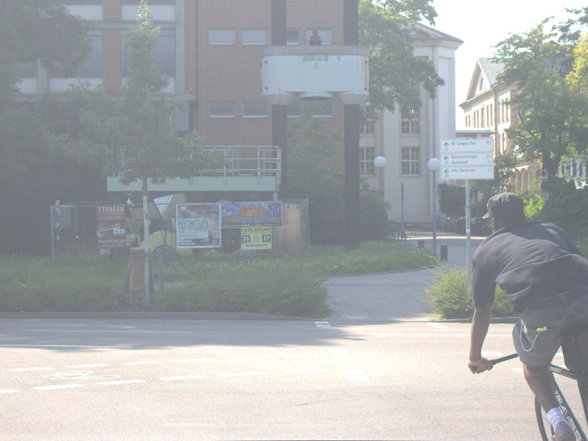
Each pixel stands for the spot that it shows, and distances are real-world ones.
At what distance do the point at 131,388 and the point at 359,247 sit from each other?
29258mm

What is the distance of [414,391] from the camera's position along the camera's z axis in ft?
40.5

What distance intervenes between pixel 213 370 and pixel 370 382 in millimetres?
2127

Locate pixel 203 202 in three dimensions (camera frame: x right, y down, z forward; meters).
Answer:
(-2.46, -0.48, 34.42)

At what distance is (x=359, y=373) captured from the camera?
14.0m

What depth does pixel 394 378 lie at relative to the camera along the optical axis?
1351 centimetres

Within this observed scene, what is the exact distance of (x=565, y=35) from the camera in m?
53.6

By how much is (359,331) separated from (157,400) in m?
9.31

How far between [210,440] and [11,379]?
16.1 ft

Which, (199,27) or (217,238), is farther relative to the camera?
(199,27)

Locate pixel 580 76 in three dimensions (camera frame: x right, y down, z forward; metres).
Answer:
(14.19, -7.07, 62.00)

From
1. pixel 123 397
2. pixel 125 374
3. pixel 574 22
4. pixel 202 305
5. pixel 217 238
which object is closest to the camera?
pixel 123 397

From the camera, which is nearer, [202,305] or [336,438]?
[336,438]

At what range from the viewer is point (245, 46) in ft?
206

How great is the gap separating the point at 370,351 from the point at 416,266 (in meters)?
18.6

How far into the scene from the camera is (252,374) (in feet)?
45.5

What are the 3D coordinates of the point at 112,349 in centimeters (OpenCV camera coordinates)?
(-245, 174, 1710)

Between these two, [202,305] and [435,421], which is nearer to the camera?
[435,421]

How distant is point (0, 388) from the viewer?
12869 millimetres

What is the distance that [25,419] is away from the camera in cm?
1063

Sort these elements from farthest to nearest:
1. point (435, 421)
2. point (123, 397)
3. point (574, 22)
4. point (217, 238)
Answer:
point (574, 22) → point (217, 238) → point (123, 397) → point (435, 421)

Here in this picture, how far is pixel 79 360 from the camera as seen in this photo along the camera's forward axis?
15.7 meters

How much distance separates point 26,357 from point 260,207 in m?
18.8
